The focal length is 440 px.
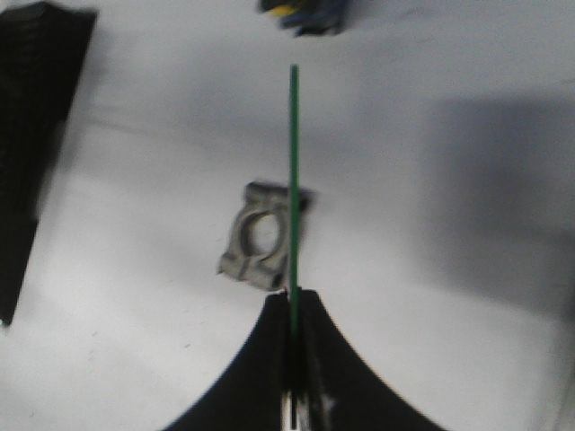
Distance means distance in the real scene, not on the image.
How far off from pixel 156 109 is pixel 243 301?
157 mm

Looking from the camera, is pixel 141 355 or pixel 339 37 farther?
pixel 141 355

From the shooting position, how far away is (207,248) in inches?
10.81

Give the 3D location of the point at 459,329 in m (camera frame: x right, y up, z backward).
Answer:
(0.074, -0.053, -0.190)

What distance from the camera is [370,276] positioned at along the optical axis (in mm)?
214

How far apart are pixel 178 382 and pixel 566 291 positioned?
21.3 cm

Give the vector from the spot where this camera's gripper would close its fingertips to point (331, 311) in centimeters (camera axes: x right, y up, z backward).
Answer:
(2.0, -2.1, -10.7)

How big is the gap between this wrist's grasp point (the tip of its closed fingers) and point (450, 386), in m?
0.11

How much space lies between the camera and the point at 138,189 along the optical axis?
0.32 m

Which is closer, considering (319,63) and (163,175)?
(319,63)

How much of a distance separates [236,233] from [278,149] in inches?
2.12

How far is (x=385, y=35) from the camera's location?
8.97 inches

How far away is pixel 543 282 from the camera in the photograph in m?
0.18

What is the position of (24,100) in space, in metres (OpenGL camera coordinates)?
(-0.211, 0.085, -0.363)

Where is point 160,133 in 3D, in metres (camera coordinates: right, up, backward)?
(-0.088, 0.051, -0.314)

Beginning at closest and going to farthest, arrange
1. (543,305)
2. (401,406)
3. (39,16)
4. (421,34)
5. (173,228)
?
(401,406), (543,305), (421,34), (173,228), (39,16)

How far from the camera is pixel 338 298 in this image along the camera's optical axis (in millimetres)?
222

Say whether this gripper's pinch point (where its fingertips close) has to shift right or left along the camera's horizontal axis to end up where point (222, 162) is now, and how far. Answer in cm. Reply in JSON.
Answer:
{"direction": "left", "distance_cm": 4.2}

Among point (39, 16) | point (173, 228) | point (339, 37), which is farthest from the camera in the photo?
point (39, 16)

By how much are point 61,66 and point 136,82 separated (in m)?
0.09

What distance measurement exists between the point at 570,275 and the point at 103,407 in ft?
0.95

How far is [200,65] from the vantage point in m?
0.30

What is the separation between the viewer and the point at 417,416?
6.4 centimetres

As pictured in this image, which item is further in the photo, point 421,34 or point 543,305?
point 421,34

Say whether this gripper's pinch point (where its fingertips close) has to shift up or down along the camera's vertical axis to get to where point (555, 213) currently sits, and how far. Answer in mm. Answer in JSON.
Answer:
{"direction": "up", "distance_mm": 29}

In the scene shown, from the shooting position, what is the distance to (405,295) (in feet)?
0.67

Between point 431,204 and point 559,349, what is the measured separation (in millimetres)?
75
